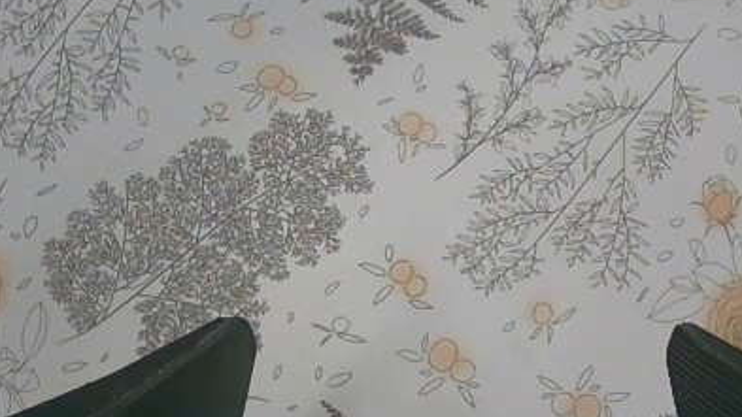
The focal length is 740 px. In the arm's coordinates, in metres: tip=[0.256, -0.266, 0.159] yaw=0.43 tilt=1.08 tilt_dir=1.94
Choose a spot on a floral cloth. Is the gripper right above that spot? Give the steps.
Floral cloth: pixel (472, 89)
Going straight down, the gripper lands at: (412, 365)
Error right in the picture ≈ 0.023 m
Error up in the picture ≈ 0.114 m
Picture right, in the arm's axes = (cos(yaw), sin(yaw)) = (cos(0.43), sin(0.43)) = (0.909, 0.417)
Picture up, in the arm's axes = (-sin(yaw), cos(yaw)) = (-0.417, 0.909)
Move = error right * picture right + error up * picture up = 0.023 * (0.909, 0.417) + 0.114 * (-0.417, 0.909) = (-0.027, 0.113) m
Goal = tip + move = (0.256, -0.266) + (-0.027, 0.113) = (0.229, -0.153) m
Distance to move = sqrt((-0.027)^2 + 0.113^2) = 0.116 m
Lined up (within 0.02 m)? 0.116 >= 0.02, so no
